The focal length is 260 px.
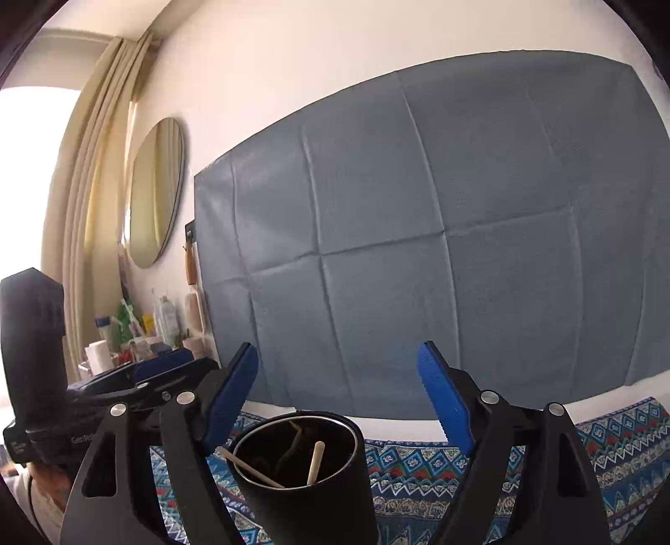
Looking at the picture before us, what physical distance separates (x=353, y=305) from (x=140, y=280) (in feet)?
3.065

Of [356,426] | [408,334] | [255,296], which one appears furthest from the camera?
[255,296]

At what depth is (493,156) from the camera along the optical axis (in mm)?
290

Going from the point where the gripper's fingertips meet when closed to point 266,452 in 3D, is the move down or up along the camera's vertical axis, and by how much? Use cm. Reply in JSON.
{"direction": "down", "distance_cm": 11.8}

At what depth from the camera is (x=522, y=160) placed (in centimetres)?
26.8

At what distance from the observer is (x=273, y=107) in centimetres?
46.5

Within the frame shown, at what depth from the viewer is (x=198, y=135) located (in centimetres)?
59.7

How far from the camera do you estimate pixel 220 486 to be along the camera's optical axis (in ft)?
0.860

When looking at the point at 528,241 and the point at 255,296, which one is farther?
the point at 255,296

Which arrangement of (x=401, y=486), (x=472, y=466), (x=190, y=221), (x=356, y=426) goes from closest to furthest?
(x=472, y=466), (x=356, y=426), (x=401, y=486), (x=190, y=221)

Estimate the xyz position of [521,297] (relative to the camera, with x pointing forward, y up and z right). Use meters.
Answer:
(0.292, -0.025, 0.260)

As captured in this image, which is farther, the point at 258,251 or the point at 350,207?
the point at 258,251

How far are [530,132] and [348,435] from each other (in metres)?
0.450

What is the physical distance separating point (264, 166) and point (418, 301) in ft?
1.284

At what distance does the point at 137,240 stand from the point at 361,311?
955 mm

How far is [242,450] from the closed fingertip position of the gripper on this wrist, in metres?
0.135

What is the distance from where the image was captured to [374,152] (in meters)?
0.375

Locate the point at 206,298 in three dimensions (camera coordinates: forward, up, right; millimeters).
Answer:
(616, -49, -334)

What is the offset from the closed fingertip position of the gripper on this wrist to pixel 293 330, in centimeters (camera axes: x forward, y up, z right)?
(35.2, -6.1, -8.0)

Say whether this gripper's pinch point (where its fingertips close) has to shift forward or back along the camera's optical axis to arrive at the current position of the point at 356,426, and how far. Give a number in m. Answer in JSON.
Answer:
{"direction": "forward", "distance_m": 0.053}

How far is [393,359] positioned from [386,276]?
0.133 meters

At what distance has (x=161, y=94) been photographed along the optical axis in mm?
756

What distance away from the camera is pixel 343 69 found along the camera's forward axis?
381 millimetres

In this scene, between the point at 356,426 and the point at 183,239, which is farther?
the point at 183,239

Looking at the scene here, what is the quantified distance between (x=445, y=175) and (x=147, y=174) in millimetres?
1025

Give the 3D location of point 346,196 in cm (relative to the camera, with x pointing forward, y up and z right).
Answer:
(40.5, 13.4, 1.9)

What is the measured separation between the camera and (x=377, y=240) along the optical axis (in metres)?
0.387
